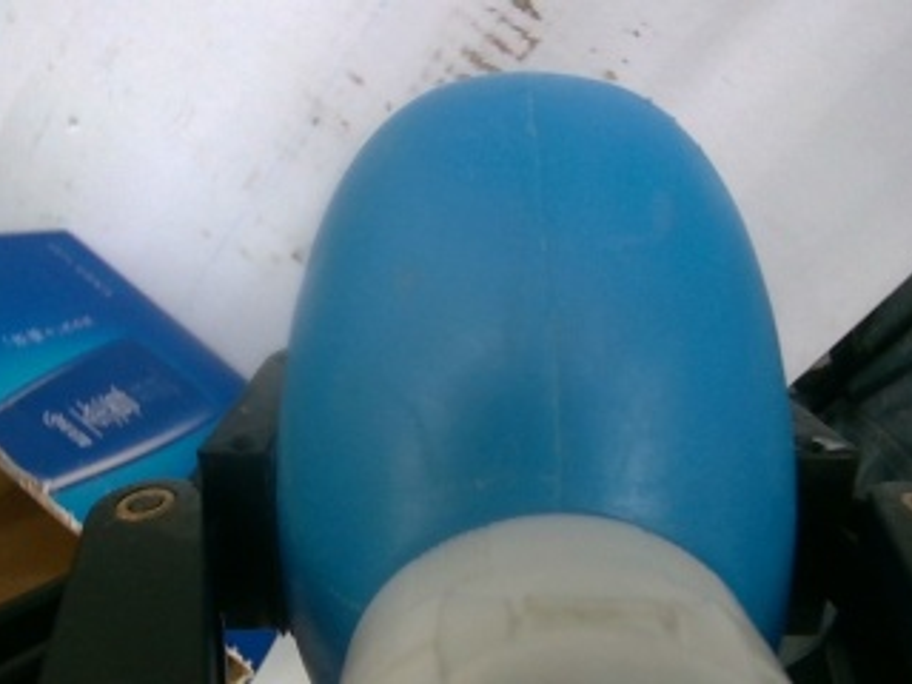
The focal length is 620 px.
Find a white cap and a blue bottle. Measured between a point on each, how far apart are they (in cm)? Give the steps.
White cap: at (560, 599), depth ~ 5.1 cm
Blue bottle: at (534, 383), depth ~ 6.7 cm
Gap across the image ~ 1.7 cm
Depth gap = 6.7 - 5.1 = 1.6 cm
Straight-line distance = sqrt(gap across the image**2 + depth gap**2) = sqrt(1.7**2 + 1.6**2) = 2.3 cm
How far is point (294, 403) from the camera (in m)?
0.08
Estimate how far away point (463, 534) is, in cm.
6.2
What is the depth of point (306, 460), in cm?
7.3
